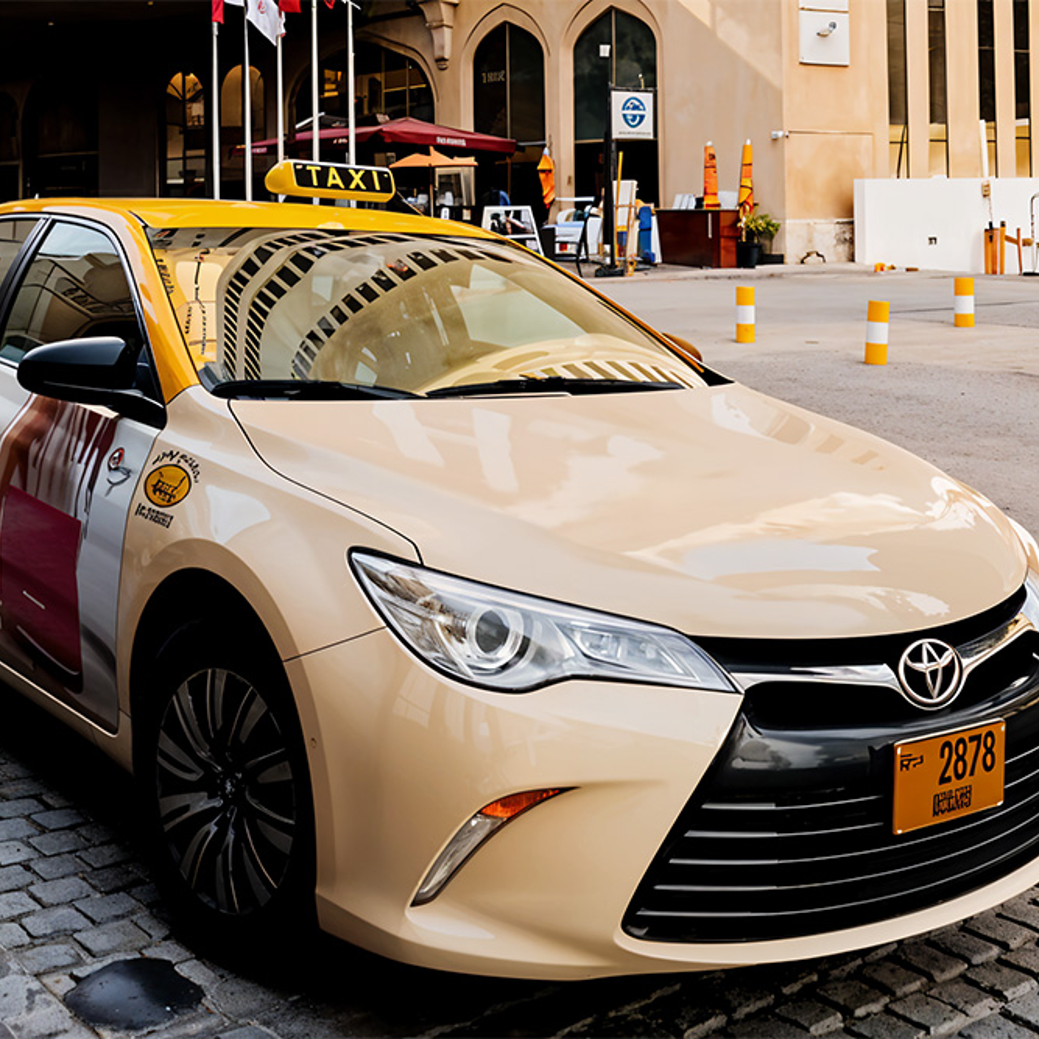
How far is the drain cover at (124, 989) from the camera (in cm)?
324.8
